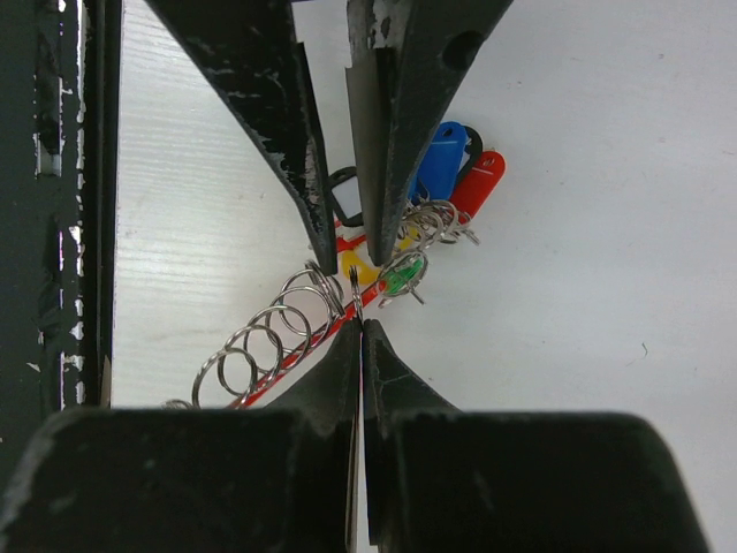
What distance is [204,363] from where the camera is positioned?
9.30 inches

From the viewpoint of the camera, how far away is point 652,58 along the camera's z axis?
23.5 cm

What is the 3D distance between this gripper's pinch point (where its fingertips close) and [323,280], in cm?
8.6

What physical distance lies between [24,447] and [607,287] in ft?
1.08

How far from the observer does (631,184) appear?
0.819 feet

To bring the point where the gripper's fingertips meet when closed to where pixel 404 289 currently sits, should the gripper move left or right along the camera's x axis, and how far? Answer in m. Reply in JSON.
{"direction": "right", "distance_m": 0.020}

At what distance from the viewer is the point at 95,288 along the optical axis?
0.724ft

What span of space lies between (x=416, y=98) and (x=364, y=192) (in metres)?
0.05

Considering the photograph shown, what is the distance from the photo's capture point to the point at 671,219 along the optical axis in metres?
0.26

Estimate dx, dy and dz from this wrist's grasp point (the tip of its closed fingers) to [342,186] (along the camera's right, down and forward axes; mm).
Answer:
(-10, -60, 63)

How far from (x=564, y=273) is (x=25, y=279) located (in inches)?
11.01

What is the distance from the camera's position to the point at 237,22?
6.4cm

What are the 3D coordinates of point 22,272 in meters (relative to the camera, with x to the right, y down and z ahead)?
(-0.165, -0.003, 0.212)

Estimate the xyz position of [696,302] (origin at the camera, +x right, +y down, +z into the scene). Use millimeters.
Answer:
(201, 15, 273)

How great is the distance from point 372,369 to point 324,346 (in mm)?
148

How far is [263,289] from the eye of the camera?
233 millimetres

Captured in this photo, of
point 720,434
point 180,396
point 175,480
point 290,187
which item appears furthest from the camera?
point 720,434

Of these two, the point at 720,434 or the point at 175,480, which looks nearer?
the point at 175,480

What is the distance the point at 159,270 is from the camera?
0.22 metres

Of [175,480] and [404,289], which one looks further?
[404,289]

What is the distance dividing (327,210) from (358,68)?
0.115 feet

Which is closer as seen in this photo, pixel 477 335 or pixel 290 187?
pixel 290 187

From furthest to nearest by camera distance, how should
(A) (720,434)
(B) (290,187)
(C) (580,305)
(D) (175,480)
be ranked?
(A) (720,434) → (C) (580,305) → (B) (290,187) → (D) (175,480)

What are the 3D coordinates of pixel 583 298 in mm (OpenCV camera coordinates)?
(125, 12, 261)

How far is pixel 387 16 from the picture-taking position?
0.08m

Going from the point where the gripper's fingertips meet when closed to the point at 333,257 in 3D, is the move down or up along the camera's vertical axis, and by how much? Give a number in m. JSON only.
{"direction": "up", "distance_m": 0.023}

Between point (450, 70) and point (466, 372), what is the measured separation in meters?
0.20
